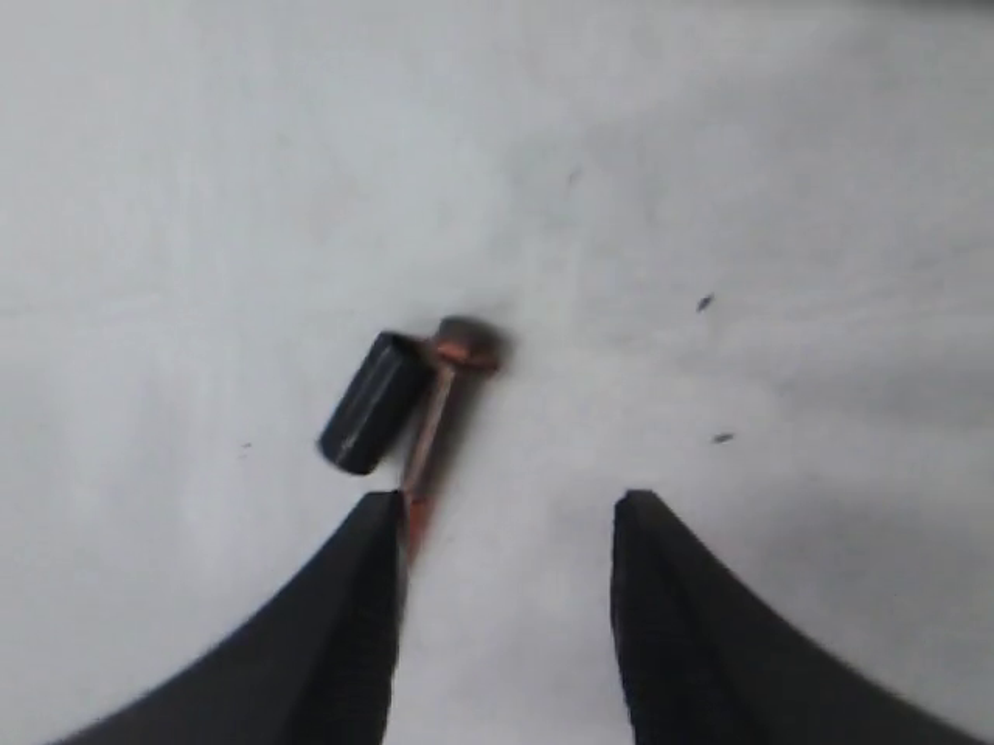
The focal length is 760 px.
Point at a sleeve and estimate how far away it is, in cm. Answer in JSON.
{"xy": [371, 402], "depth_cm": 19.8}
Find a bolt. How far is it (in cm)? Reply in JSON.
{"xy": [435, 421], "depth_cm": 20.0}
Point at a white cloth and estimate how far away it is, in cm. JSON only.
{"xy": [777, 187], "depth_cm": 17.5}
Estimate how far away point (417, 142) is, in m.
0.20
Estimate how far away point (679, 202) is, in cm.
18.2
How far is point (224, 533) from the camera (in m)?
0.23
